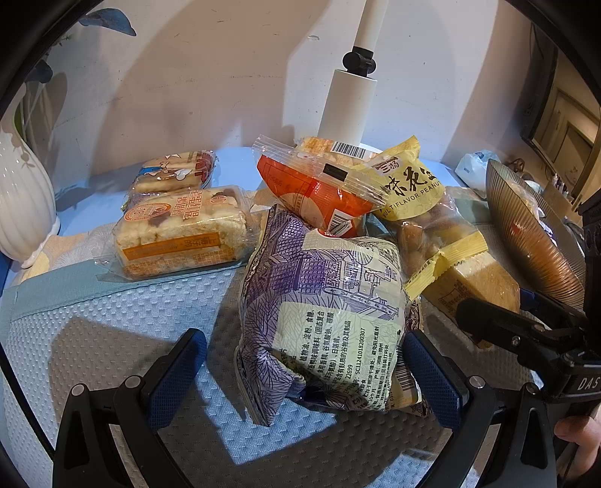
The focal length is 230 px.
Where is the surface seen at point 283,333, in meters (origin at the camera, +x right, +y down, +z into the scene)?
(-0.007, 0.024, 0.074)

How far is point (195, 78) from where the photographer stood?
6.65 inches

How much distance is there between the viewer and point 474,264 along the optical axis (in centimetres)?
12.0

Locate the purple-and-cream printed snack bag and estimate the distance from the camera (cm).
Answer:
[323, 312], 7.7 cm

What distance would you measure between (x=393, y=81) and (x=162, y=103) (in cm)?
28.9

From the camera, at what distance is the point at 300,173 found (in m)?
0.105

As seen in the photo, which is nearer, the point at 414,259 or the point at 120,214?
the point at 414,259

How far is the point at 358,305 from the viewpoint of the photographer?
0.265 feet

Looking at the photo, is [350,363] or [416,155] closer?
[350,363]

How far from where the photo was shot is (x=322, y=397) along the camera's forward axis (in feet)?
0.273

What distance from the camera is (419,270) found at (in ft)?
0.384

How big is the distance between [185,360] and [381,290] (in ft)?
0.279

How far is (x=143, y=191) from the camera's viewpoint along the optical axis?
0.459 ft

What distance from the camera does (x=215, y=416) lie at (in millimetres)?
82

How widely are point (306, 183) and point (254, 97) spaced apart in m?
0.192

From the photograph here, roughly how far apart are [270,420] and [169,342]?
0.064 metres

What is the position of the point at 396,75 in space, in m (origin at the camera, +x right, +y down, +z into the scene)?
(0.126, -0.248, 0.215)

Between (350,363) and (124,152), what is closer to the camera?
(350,363)
